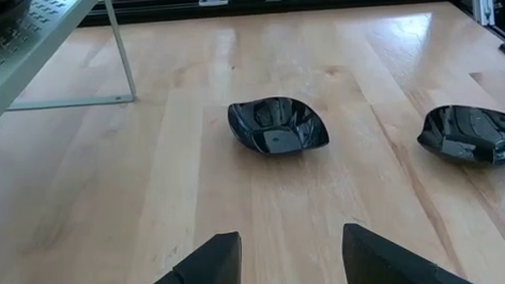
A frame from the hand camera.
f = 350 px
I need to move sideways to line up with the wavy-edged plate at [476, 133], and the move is 7 inches to the right.
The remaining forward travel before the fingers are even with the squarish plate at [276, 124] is 10 inches.
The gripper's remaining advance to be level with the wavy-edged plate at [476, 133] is 8 inches.
